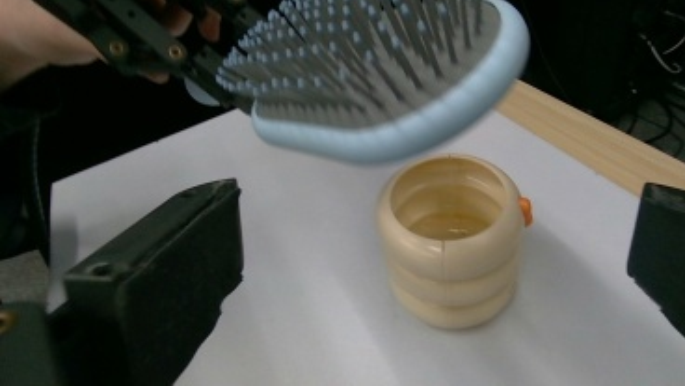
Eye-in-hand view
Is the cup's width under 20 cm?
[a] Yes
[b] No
a
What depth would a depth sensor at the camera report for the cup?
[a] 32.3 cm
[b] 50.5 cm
a
